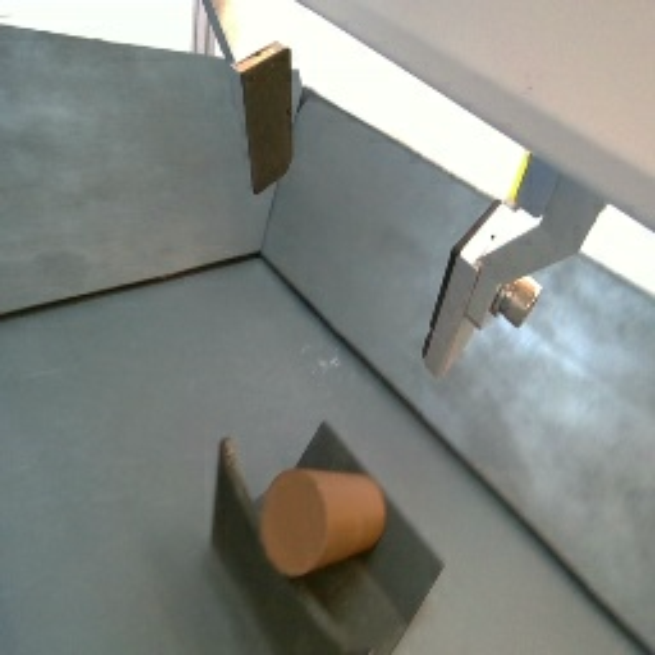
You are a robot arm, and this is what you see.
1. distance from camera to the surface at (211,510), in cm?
approx. 29.5cm
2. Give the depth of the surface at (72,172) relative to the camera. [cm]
approx. 40.8cm
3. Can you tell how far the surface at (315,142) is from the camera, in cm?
approx. 58.2cm
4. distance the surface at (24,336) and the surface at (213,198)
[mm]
approx. 240mm
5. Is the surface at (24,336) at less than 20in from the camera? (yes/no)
yes
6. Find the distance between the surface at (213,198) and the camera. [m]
approx. 0.512m
